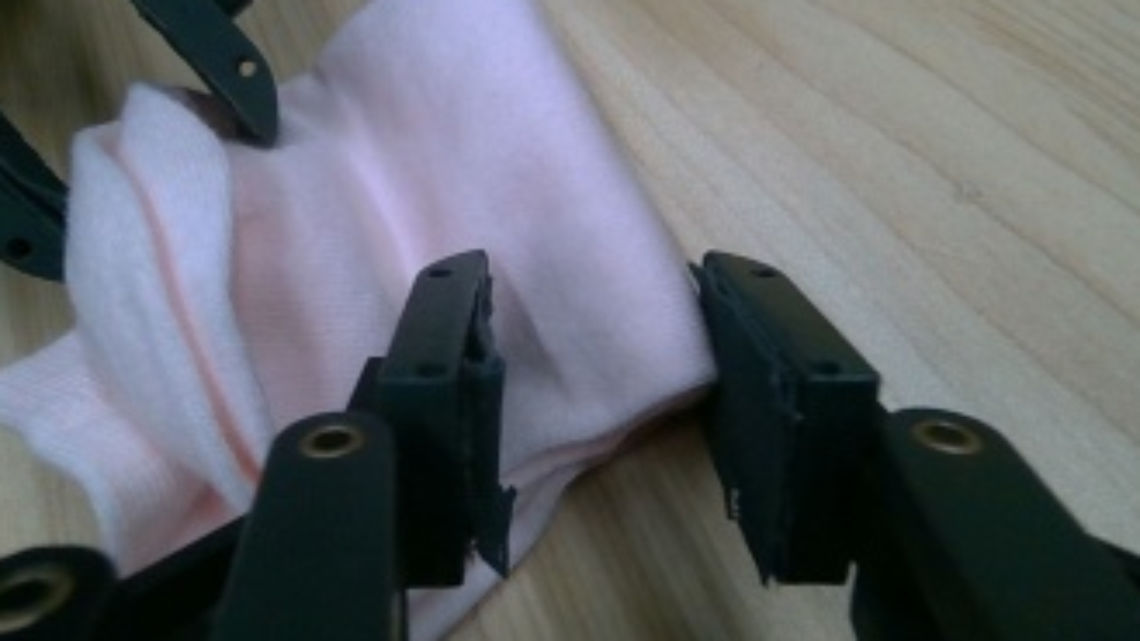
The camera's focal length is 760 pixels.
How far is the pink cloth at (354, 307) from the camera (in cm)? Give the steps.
True size ≈ 7.3 cm
Edge pixels: (64, 470), (620, 159)
Size in pixels = √((620 − 64)² + (470 − 159)²) = 637 px
Depth = focal length × true size / size in pixels = 760 × 7.3 / 637 = 8.7 cm
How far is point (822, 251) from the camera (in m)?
0.119
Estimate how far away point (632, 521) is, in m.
0.104
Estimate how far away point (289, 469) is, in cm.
6.0
